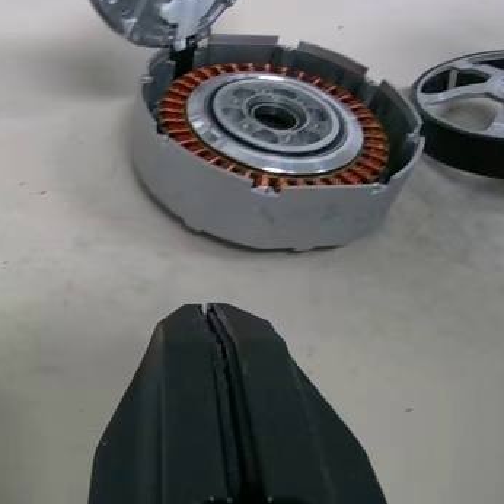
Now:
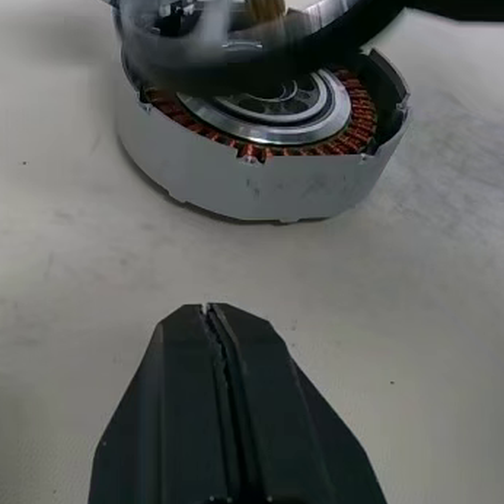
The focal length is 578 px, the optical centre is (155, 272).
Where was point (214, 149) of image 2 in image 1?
[230, 179]
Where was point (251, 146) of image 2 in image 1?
[265, 176]
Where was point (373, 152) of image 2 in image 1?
[386, 181]
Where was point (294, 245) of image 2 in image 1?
[309, 273]
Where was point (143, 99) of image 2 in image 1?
[160, 131]
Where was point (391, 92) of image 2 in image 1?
[401, 122]
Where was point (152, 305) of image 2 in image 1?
hidden
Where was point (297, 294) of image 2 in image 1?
[313, 322]
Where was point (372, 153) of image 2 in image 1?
[384, 182]
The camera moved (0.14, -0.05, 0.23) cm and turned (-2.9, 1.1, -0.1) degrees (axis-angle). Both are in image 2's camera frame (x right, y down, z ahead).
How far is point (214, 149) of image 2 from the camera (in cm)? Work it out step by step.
Match in image 1: (230, 179)
Lens distortion: small
Without the rotation = (230, 179) rotated by (2.9, -1.1, 0.1) degrees = (220, 149)
Parallax in x = 220 - 214 = 6 px, too small to triangulate
Estimated depth ≈ 15.5 cm
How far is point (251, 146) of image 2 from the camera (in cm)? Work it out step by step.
Match in image 1: (265, 176)
Lens distortion: small
Without the rotation = (265, 176) rotated by (2.9, -1.1, 0.1) degrees = (255, 146)
Parallax in x = 255 - 251 = 4 px, too small to triangulate
Estimated depth ≈ 16.3 cm
